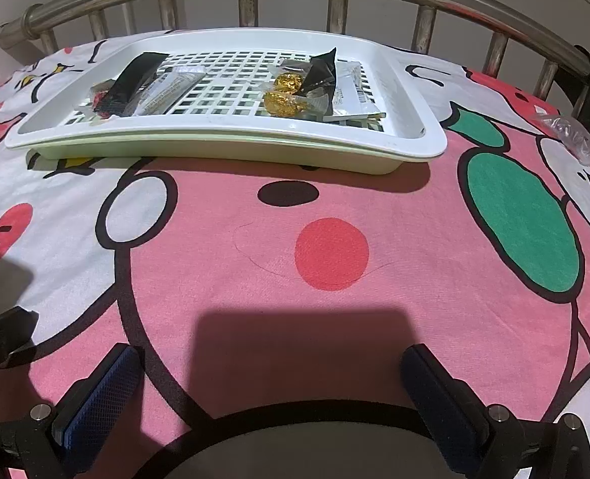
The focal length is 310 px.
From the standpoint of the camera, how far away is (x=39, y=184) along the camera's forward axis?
166 mm

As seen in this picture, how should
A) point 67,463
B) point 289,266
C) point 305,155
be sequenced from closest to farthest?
point 67,463
point 289,266
point 305,155

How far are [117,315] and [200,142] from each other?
0.102 m

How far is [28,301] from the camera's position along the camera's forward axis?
0.364ft

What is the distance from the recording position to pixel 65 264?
128 millimetres

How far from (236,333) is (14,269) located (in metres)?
0.138

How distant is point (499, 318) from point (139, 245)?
183 mm

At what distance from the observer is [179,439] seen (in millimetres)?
87

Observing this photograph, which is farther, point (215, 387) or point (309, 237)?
point (309, 237)

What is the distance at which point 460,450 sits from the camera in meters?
0.061

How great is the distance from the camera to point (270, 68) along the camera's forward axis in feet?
0.871

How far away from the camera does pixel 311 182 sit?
17.5 centimetres

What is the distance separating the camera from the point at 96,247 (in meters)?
0.136

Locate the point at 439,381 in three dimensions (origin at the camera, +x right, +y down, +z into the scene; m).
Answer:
(0.046, 0.043, 0.083)

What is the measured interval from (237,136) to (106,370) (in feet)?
0.389

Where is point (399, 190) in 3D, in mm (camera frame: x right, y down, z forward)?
(63, -30, 178)

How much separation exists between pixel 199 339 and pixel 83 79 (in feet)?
0.949

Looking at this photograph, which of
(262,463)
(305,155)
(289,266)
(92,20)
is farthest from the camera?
(92,20)

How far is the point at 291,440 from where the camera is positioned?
0.091 metres

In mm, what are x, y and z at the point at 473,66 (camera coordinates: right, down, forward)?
(319, -307, 416)

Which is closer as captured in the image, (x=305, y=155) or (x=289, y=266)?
(x=289, y=266)

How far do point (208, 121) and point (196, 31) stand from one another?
10.40 inches

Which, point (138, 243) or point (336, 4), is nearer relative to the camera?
point (138, 243)
